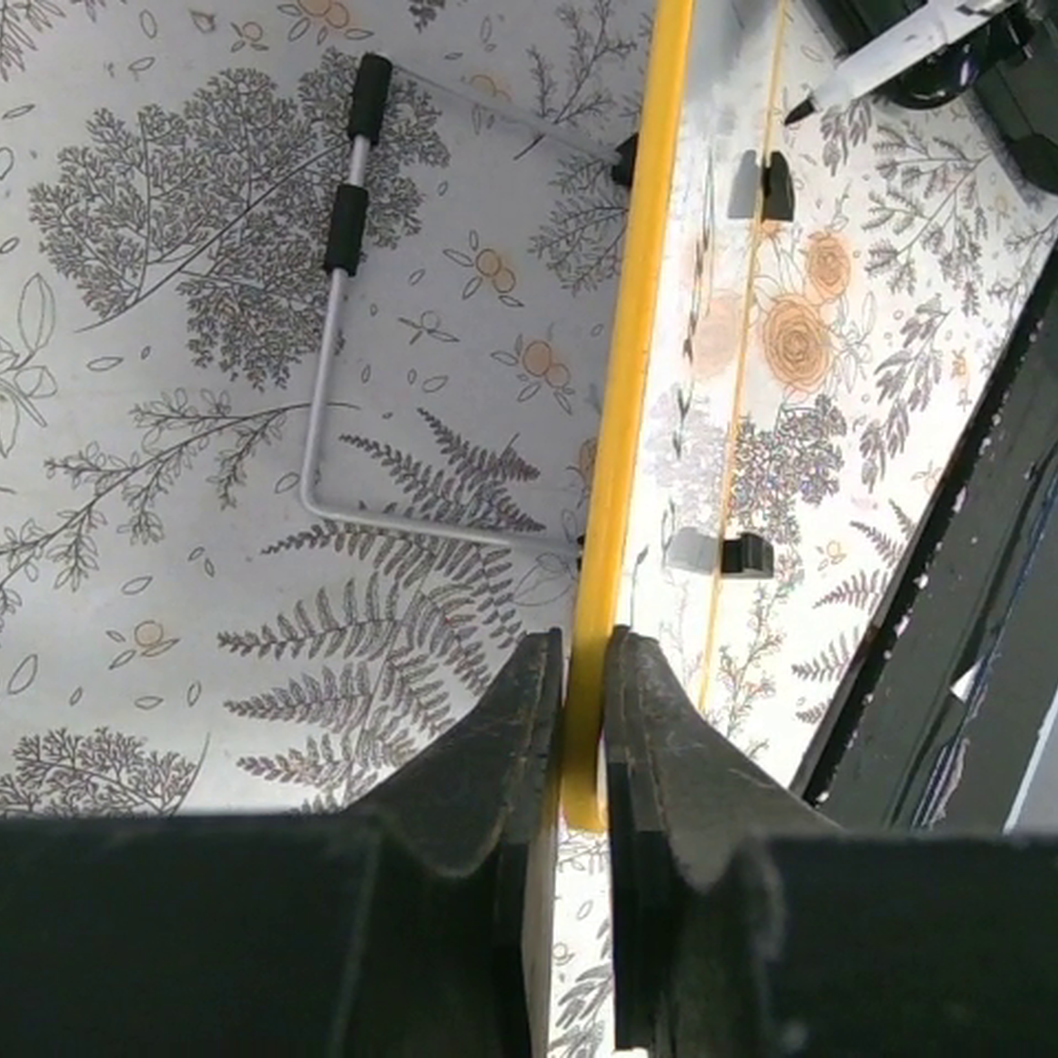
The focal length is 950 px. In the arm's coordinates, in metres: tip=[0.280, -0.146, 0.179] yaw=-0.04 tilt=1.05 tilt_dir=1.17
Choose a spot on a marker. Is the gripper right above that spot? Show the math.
Marker: at (873, 60)
Going straight down, the gripper lands at: (311, 633)
Gap right in the picture: about 0.071 m
Gap up in the picture: about 0.124 m
Picture right, in the arm's axes = (cos(yaw), sin(yaw)) = (cos(-0.04), sin(-0.04)) = (0.999, -0.040)
Picture up, in the arm's axes = (-sin(yaw), cos(yaw)) = (0.040, 0.999)
Move = gap right * picture right + gap up * picture up = 0.071 * (0.999, -0.040) + 0.124 * (0.040, 0.999) = (0.076, 0.121) m
Goal = tip + move = (0.280, -0.146) + (0.076, 0.121) = (0.356, -0.025) m
Distance to move = sqrt(0.076^2 + 0.121^2) = 0.143 m
Lined up (within 0.02 m)? 0.143 >= 0.02, so no
